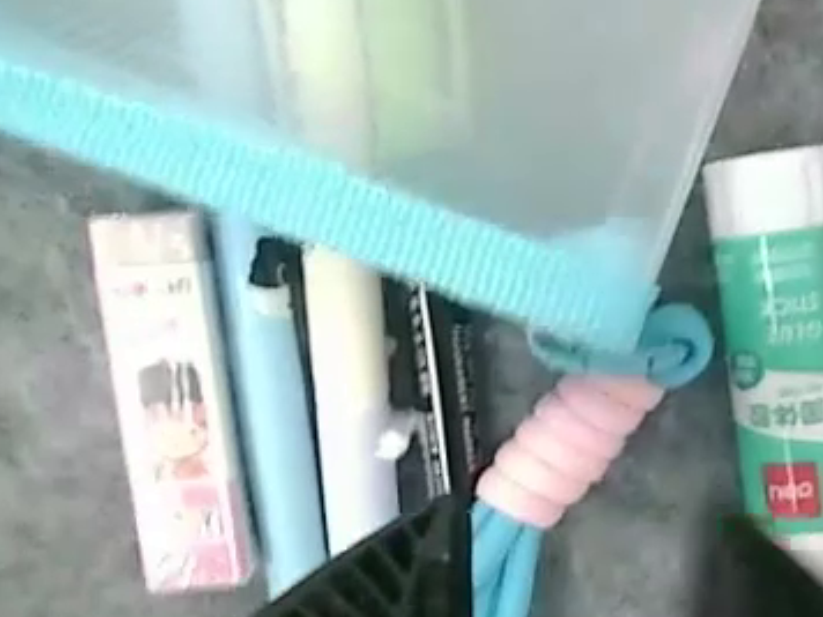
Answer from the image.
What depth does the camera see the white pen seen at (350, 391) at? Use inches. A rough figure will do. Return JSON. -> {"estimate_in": 7}
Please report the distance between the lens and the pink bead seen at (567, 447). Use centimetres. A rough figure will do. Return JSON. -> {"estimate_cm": 17}
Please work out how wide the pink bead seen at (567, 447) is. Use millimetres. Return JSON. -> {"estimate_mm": 16}
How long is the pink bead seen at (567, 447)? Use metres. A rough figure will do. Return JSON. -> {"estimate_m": 0.03}
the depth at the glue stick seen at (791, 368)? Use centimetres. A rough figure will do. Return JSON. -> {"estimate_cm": 17}
